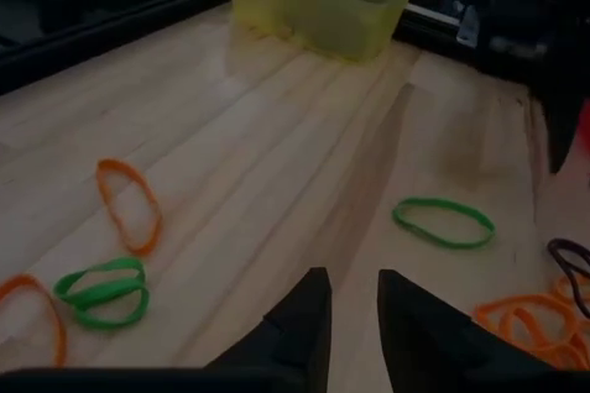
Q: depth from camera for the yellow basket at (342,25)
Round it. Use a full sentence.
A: From the lens, the yellow basket at (342,25) is about 41 cm away.
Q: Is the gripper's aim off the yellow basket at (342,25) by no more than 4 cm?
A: No.
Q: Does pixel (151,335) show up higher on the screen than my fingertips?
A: No.
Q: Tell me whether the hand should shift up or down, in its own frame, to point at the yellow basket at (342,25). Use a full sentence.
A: In the gripper's own frame, pointing straight at the yellow basket at (342,25) requires the gripper to move up.
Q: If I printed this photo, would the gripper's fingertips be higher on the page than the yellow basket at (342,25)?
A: No.
